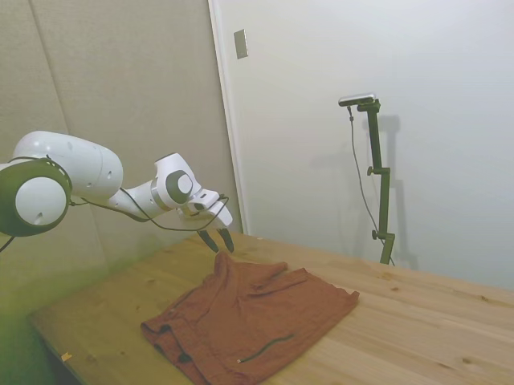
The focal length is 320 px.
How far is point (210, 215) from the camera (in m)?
0.92
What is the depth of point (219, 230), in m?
0.95
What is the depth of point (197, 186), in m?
0.92
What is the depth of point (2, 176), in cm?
42.1
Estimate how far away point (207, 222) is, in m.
0.94
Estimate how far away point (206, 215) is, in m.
0.93
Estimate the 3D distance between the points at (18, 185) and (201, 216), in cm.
55.7
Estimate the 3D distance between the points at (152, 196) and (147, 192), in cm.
1.8
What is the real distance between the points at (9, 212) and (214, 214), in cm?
52.0
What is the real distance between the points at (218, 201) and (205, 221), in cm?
8.2
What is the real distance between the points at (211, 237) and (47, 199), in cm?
61.5
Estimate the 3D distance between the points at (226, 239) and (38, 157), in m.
0.56
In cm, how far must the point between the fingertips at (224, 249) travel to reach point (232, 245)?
4.5
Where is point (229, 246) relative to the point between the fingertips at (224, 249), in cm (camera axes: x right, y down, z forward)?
1.9, -1.7, -4.0
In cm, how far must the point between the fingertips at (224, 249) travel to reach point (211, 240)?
5.2
